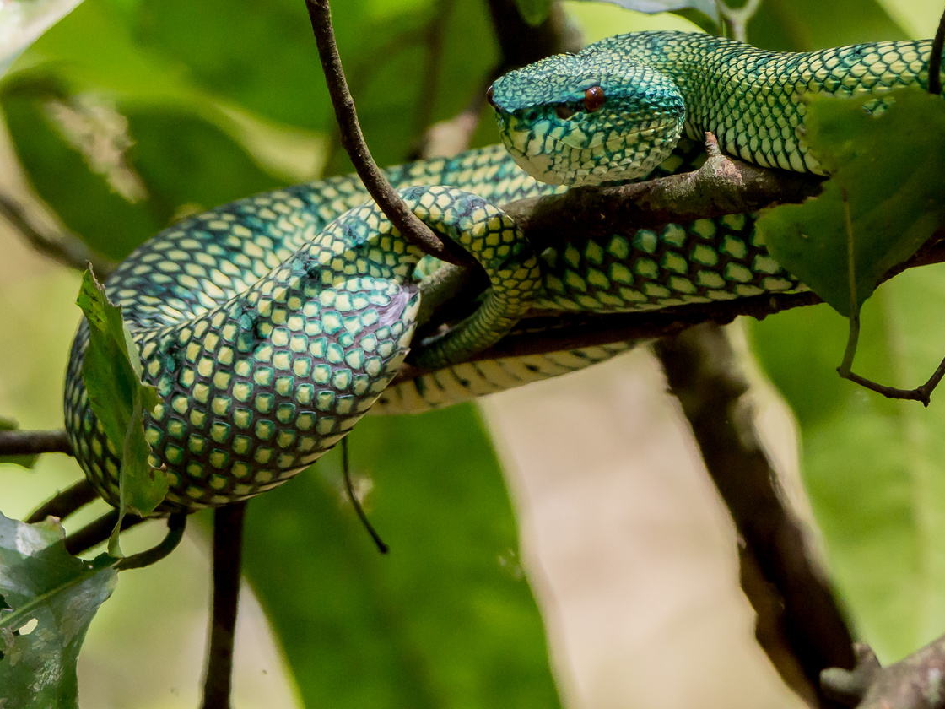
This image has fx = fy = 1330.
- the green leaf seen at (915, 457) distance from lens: 31.1 cm.
